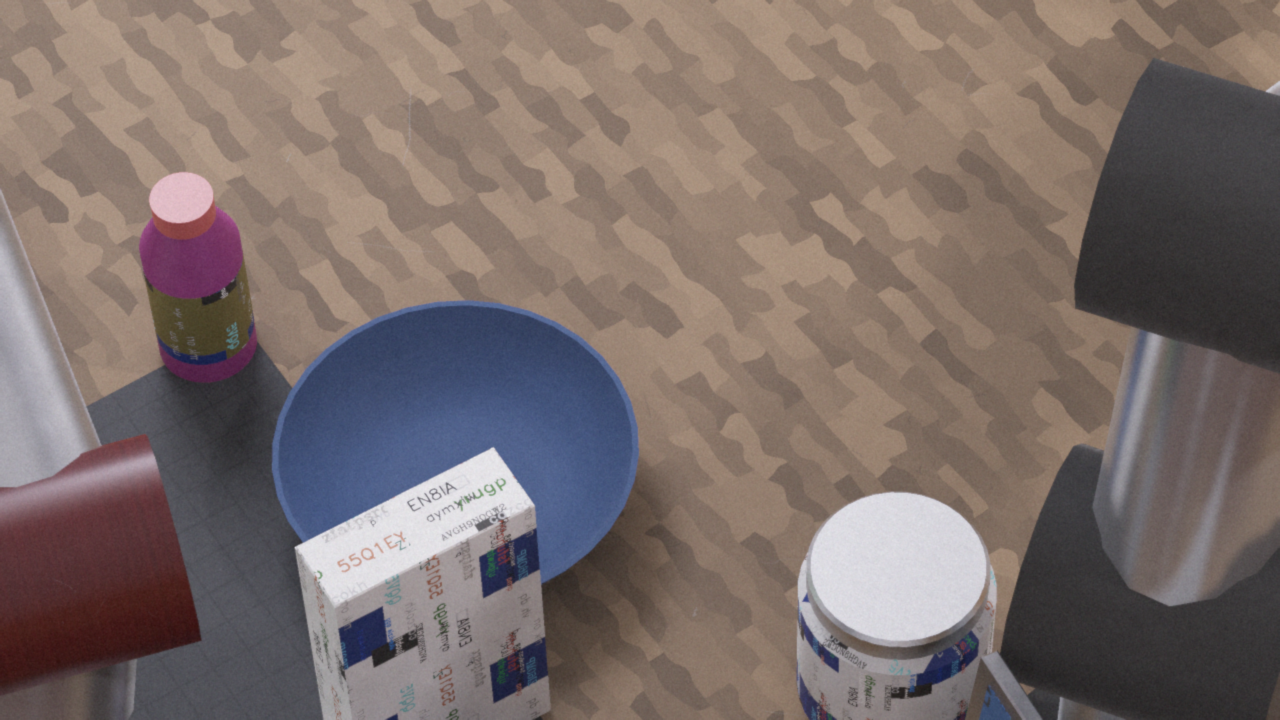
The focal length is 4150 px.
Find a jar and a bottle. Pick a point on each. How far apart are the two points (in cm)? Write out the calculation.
Jar: at (893, 611), depth ≈ 182.8 cm
Bottle: at (196, 282), depth ≈ 196.8 cm
Difference across the image ≈ 35.4 cm
Depth difference = 196.8 − 182.8 = 14.0 cm
Straight-line distance = √(difference across the image² + depth difference²) = √(35.4² + 14.0²) = 38.1 cm
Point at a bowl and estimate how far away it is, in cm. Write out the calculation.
Location: (453, 410)
Edge pixels: (285, 402), (636, 464)
Size in pixels = √((636 − 285)² + (464 − 402)²) = 356 px
Actual size ≈ 17.2 cm
Distance = focal length × actual size ÷ size in pixels = 4150 × 17.2 ÷ 356 = 200.5 cm
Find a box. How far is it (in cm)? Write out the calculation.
Location: (431, 603)
Edge pixels: (304, 600), (540, 581)
Size in pixels = √((540 − 304)² + (600 − 581)²) = 237 px
Actual size ≈ 10.8 cm
Distance = focal length × actual size ÷ size in pixels = 4150 × 10.8 ÷ 237 = 189.1 cm
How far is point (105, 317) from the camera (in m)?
2.059
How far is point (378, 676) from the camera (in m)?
1.815
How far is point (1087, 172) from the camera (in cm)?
209.8
